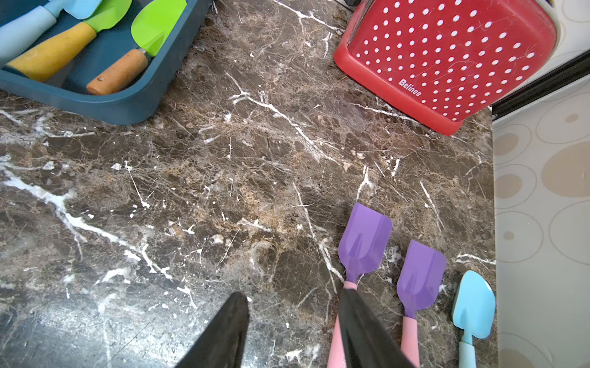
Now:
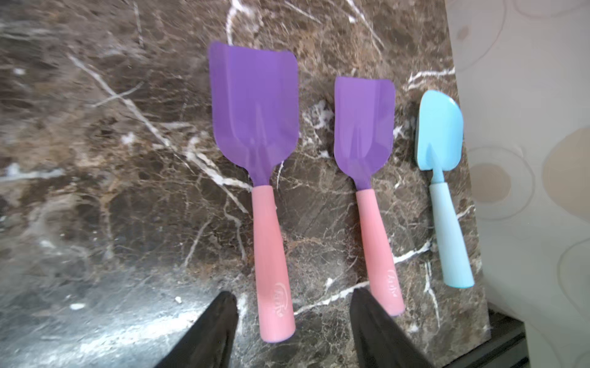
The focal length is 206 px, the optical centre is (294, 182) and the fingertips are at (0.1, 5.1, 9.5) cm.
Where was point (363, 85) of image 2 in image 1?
[426, 249]
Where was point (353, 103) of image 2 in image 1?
[417, 257]
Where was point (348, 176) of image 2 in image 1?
[401, 302]
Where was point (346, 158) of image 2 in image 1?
[403, 290]
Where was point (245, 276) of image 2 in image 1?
[323, 333]
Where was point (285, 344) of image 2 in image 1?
out of view
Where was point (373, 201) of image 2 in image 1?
[414, 329]
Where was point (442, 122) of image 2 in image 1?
[478, 298]
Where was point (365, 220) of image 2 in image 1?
[405, 340]
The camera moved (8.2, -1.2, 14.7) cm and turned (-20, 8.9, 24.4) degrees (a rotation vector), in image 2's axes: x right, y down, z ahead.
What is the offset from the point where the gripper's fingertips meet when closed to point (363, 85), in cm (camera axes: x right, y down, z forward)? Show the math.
Same point in image 1: (426, 249)
Lens distortion: small, but non-square pixels can throw off triangulation
Depth by eye ≈ 19.3 cm
Right of the camera ≈ 6.5 cm
Down from the camera ≈ -8.5 cm
Offset = (right, down, depth) - fingertips = (6.5, -8.5, 19.3) - (0.1, 5.1, 9.5) = (6.4, -13.6, 9.8) cm
If I closed now, would that point be between the fingertips? no
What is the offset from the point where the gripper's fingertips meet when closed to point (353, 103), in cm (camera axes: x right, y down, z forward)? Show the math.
Same point in image 1: (417, 257)
Lens distortion: small, but non-square pixels can throw off triangulation
Depth by eye ≈ 18.7 cm
Right of the camera ≈ 5.4 cm
Down from the camera ≈ -6.7 cm
Offset = (right, down, depth) - fingertips = (5.4, -6.7, 18.7) - (0.1, 5.1, 9.5) = (5.3, -11.8, 9.2) cm
If I closed now, would that point be between the fingertips? no
